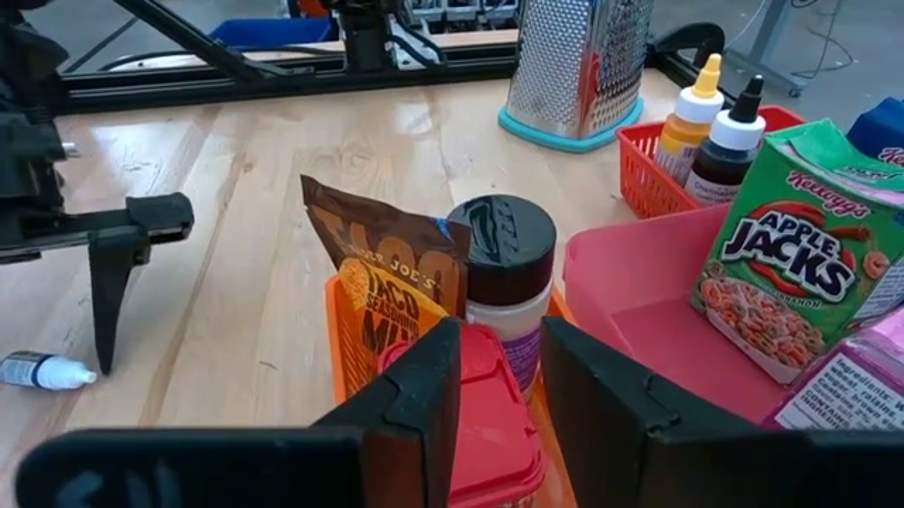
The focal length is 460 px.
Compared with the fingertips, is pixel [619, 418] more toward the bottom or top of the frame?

Pixel [619, 418] is nearer the bottom of the frame than the fingertips.

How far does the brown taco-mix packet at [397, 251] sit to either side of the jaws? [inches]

Approximately 1.3 in to the left.

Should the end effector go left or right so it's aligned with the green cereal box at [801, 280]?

Hmm, right.

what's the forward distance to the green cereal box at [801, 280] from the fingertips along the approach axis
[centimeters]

Roughly 10.7 cm.

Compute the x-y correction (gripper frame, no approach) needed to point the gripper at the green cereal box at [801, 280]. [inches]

It's 6.2 in to the right and 1.3 in down in the gripper's frame.

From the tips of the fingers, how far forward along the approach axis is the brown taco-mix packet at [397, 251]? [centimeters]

Something like 7.0 cm.

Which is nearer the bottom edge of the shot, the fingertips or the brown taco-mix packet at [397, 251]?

The fingertips are nearer the bottom of the shot than the brown taco-mix packet at [397, 251].

